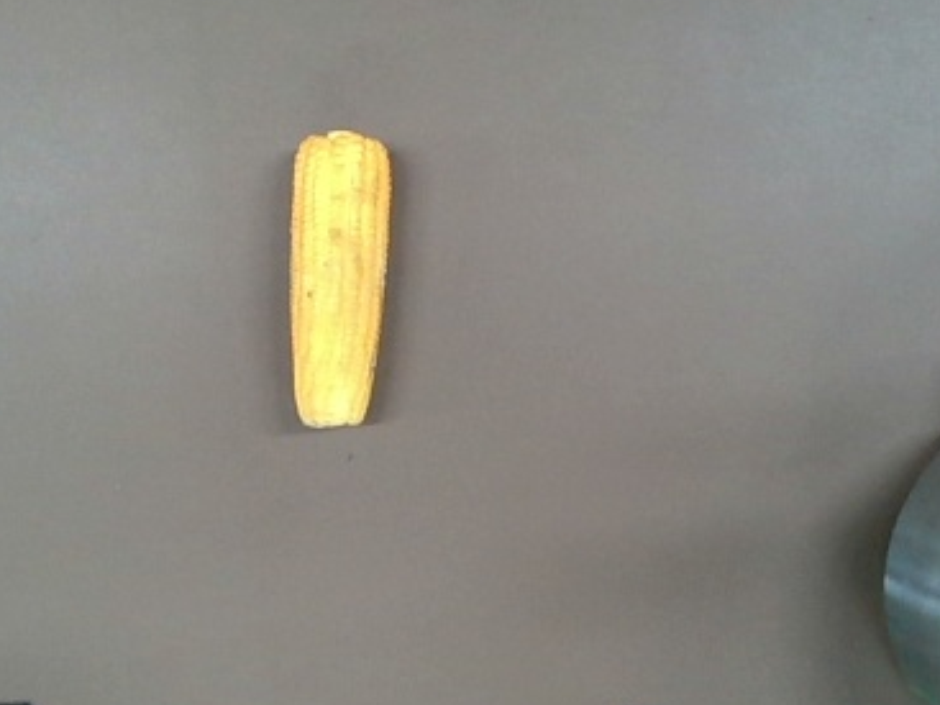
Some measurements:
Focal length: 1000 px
teleop here, will the corn fit between the pads at 90 mm open? Yes or no? Answer: yes
Longest side of the corn — how long? A rough figure will do. Answer: 153 mm
What distance is the corn from the camera at? A rough figure will do. Answer: 507 mm
